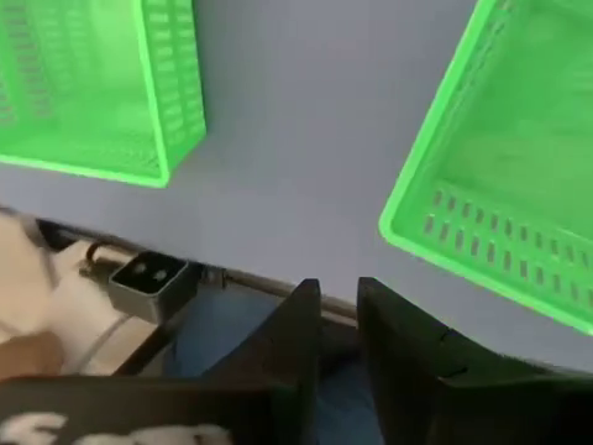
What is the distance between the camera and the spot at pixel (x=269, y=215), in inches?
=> 10.4 inches
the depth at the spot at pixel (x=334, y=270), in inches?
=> 10.2 inches
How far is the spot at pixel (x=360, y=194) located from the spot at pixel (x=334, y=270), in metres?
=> 0.056 metres
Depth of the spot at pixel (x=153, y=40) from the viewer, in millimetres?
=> 192 millimetres
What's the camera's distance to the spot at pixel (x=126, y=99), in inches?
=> 10.6 inches
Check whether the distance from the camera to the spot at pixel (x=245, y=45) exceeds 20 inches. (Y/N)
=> N
